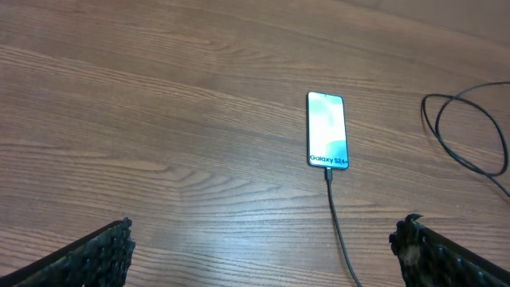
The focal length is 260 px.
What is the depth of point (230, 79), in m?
0.51
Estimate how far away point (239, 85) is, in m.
0.50
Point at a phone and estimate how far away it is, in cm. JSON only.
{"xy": [328, 155], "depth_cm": 46.7}
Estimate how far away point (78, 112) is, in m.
0.42
